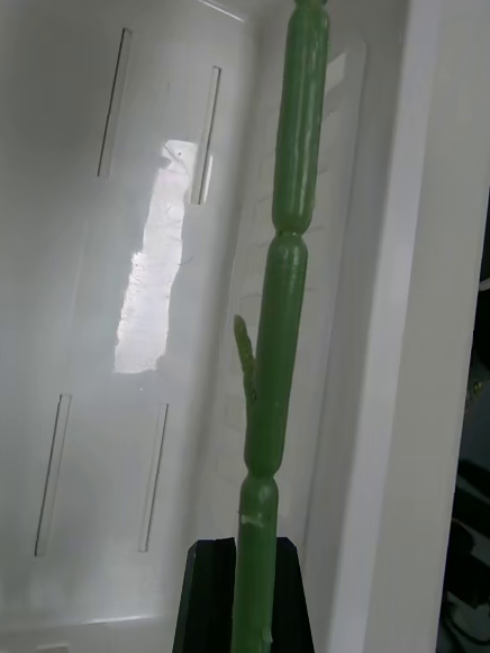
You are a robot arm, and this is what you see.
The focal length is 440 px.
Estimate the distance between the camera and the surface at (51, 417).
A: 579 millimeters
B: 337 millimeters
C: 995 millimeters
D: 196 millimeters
D
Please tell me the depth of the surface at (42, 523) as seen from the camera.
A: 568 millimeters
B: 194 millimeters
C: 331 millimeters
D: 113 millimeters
B
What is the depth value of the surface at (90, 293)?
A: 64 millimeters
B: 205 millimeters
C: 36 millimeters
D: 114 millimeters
B
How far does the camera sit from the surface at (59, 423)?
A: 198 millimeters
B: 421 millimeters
A
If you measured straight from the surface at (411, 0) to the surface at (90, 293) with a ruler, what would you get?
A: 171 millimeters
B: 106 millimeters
A
